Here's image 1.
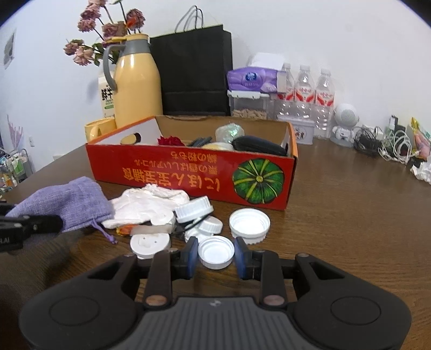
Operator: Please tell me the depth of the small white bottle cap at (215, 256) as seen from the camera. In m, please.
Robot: 0.164 m
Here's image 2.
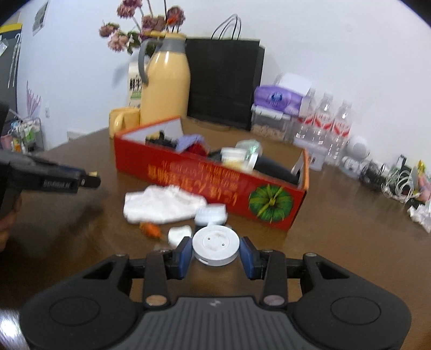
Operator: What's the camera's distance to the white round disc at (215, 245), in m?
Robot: 0.139 m
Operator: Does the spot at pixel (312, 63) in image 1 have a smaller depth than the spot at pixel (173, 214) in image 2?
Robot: no
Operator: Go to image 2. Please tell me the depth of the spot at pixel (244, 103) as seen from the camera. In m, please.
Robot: 0.539 m
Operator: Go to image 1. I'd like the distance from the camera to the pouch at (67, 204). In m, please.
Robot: 0.173 m
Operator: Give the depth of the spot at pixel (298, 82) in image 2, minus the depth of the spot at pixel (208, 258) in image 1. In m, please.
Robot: 0.324 m
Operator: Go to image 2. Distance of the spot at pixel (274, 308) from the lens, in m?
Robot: 0.054 m
